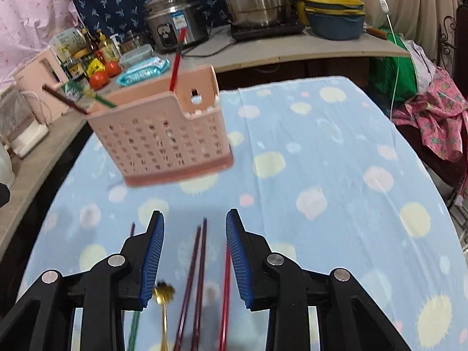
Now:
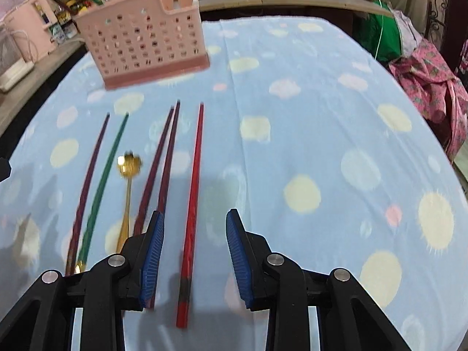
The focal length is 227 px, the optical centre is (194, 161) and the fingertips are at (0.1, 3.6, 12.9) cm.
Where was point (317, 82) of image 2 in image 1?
[343, 185]
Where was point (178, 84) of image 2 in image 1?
[203, 193]
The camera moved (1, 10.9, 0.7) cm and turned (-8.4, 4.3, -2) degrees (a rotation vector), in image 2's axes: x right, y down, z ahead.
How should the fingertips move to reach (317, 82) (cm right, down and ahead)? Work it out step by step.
Same point in image 1: (343, 185)
Lens distortion: too large to triangulate
Depth ~ 26.3 cm
Right of the camera ~ 16.8 cm
Down from the camera ~ -10.9 cm
From the fingertips = (right, down, depth) - fingertips = (16.8, -10.9, 26.3) - (0.1, 3.6, 12.9) = (16.7, -14.5, 13.4) cm
Between the fingers? no
